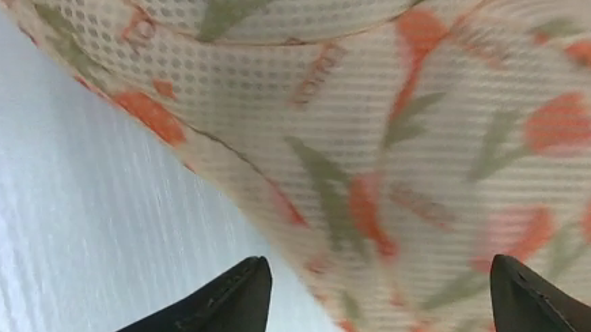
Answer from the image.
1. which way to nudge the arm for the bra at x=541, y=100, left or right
right
